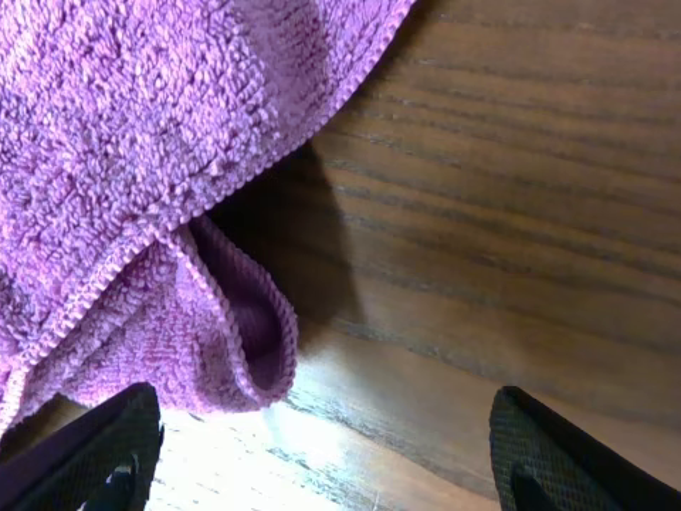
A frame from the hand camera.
Q: How much should the hand move in the plane normal to the approach direction to point right at the purple cloth located at (77, 115), in cm? Digits only. Count right and down as positive.
A: (-5.3, -5.7)
Q: how far forward along the gripper's pointing direction is the purple cloth located at (77, 115) relative to the finger tips
[cm] Digits only.
A: 3.0
